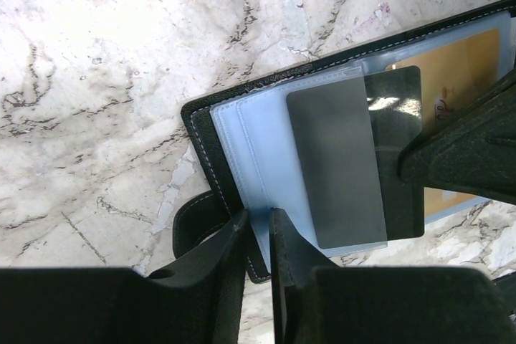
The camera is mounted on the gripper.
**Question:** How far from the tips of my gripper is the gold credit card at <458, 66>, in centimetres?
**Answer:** ~11.3 centimetres

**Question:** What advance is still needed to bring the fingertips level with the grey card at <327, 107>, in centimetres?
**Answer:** ~2.6 centimetres

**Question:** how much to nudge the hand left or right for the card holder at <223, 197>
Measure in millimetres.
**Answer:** Left 16 millimetres

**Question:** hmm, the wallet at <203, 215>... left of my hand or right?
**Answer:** Left

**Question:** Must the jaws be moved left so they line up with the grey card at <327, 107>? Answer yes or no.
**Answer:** No

